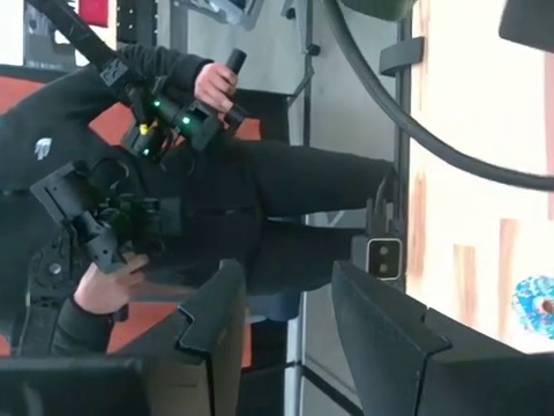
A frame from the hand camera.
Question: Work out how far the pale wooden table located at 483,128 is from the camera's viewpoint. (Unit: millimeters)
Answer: 336

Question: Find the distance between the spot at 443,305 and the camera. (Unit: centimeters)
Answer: 37

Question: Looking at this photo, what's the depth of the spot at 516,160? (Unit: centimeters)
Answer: 31

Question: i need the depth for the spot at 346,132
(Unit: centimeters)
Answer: 183

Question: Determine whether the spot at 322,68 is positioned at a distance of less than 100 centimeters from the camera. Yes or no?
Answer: no

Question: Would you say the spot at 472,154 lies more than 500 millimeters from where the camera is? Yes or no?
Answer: no

